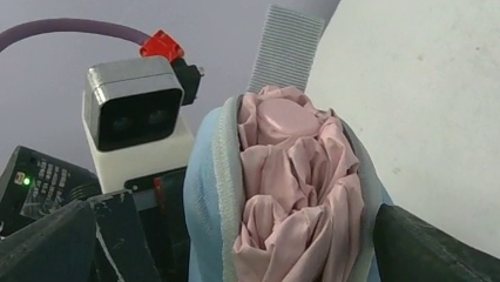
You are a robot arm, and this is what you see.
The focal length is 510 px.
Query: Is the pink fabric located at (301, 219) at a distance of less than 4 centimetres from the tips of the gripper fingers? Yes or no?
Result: Yes
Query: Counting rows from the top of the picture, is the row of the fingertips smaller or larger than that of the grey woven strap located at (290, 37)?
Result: Larger
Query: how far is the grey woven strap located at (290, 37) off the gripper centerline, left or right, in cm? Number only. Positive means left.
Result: -2.1
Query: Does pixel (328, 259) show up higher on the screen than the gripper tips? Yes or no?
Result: No
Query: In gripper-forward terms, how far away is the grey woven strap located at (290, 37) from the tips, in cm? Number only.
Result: 7.5
